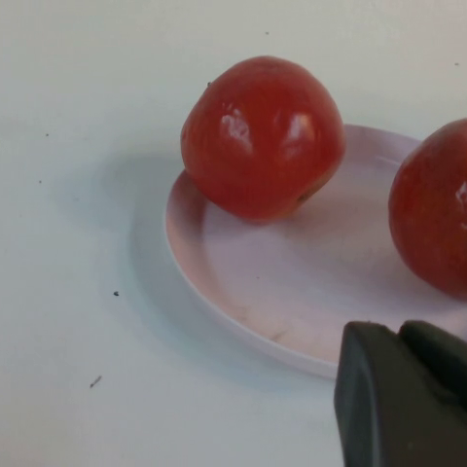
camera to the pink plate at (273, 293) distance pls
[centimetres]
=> 28.7 cm
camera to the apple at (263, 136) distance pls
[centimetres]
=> 27.3 cm
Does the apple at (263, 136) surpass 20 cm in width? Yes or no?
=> no
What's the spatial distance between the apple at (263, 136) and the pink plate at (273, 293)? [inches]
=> 3.0 in
